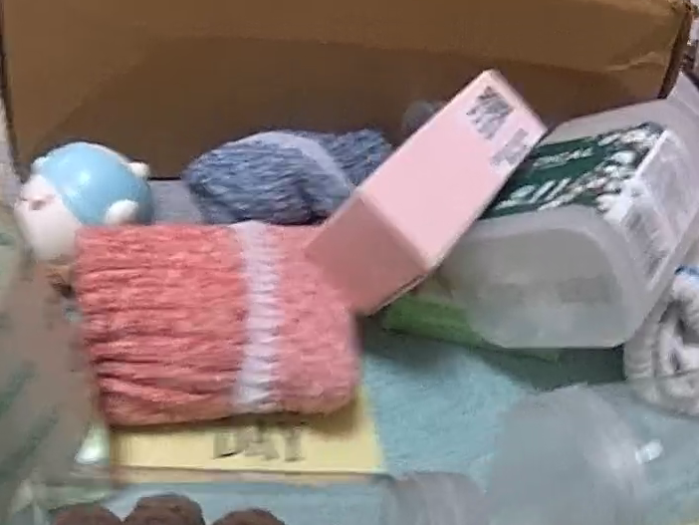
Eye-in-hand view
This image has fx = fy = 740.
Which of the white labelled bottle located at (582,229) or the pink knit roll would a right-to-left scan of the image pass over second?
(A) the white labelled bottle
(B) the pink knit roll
(B) the pink knit roll
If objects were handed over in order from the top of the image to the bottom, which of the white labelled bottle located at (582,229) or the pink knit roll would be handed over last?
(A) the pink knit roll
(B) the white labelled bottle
(A) the pink knit roll
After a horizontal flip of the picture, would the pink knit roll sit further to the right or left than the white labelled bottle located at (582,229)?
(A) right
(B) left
(A) right
